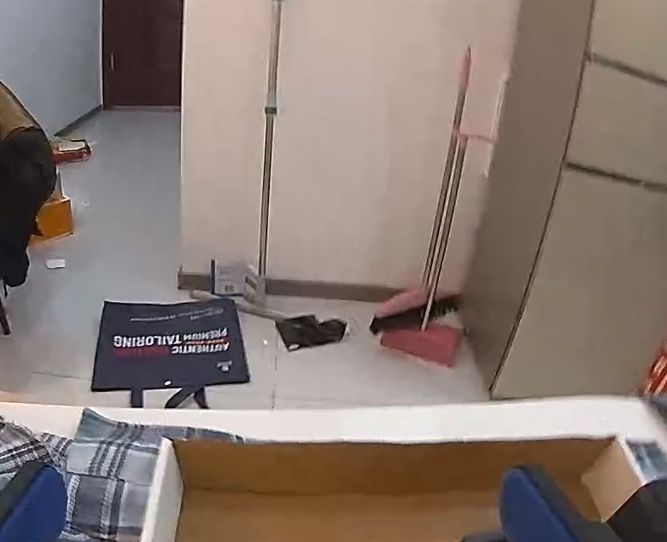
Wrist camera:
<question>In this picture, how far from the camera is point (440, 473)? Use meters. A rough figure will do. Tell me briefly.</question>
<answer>Point (440, 473) has a depth from the camera of 0.25 m.</answer>
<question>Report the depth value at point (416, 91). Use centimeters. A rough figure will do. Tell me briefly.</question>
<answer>Point (416, 91) appears at a camera distance of 146 cm.</answer>
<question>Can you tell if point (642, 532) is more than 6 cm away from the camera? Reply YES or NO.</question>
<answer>YES.</answer>
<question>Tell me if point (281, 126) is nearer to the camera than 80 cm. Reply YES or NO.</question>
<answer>NO.</answer>
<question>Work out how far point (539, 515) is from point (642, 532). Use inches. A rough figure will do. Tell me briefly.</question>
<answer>A straight line from point (539, 515) to point (642, 532) would be 5 in long.</answer>
